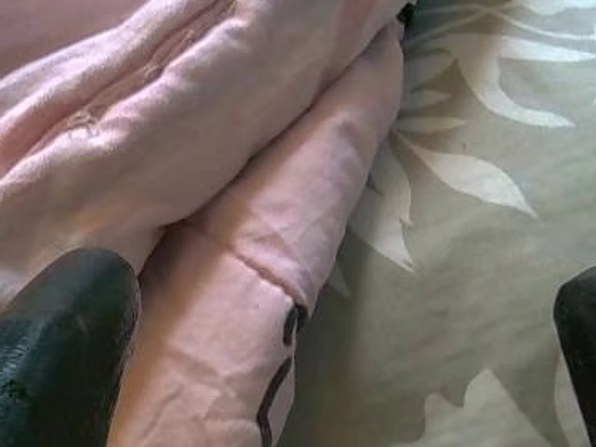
From where this photo was taken, how far away is the surface at (352,19)?
Looks like 208 mm.
How far from the camera would you say the surface at (389,131) is?
The camera is 236 mm from the surface at (389,131).
I need to know which of the surface at (419,122) and the surface at (83,229) is farther from the camera.
Farther: the surface at (419,122)
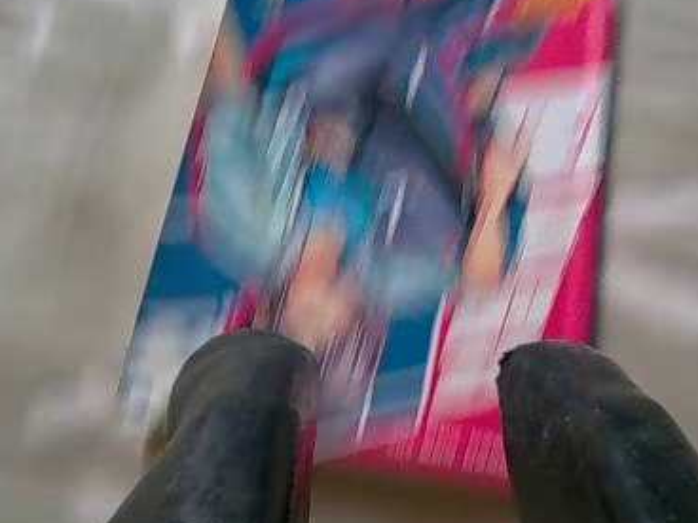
From where this photo was taken, how far away is the surface at (21,97)?
Looks like 306 mm.
How far from the camera would you say the surface at (378,307) is?
The camera is 257 mm from the surface at (378,307).
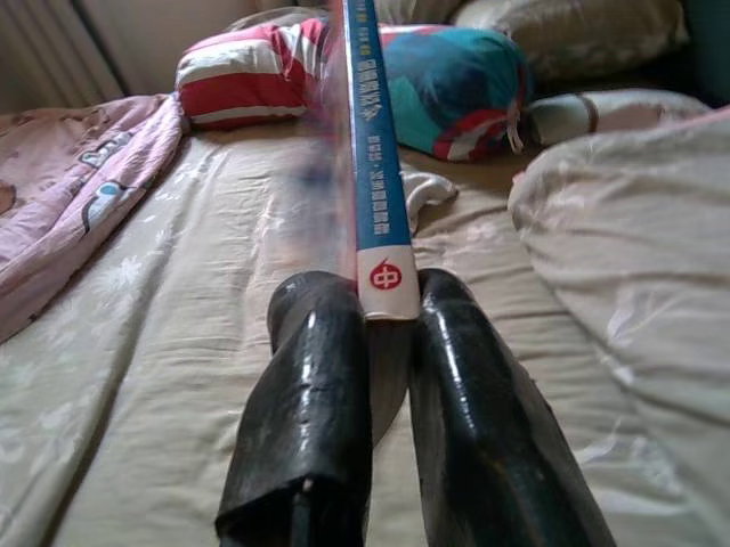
From where this photo was taken, how far away is the surface at (210,146)?
Looks like 1041 mm.
How far from the camera would you say the surface at (262,38) is?
The camera is 981 mm from the surface at (262,38).
